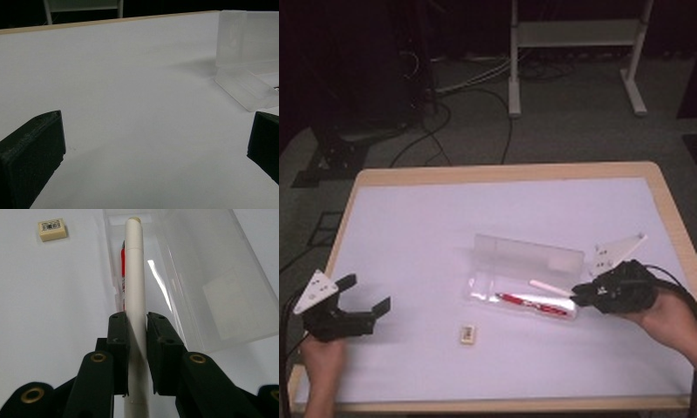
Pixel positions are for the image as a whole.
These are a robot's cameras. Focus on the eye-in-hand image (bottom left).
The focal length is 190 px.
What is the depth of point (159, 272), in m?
0.232
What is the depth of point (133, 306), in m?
0.090
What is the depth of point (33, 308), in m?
0.210
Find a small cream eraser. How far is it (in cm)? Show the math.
Position in the image: (51, 230)
Edges: (38, 232), (65, 227)
Size in pixels = √((65 - 38)² + (232 - 227)²) = 27 px
Actual size ≈ 3.3 cm
Depth = focal length · actual size / size in pixels = 190 · 3.3 / 27 = 23.2 cm
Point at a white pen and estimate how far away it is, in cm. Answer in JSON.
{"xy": [134, 274], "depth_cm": 9.5}
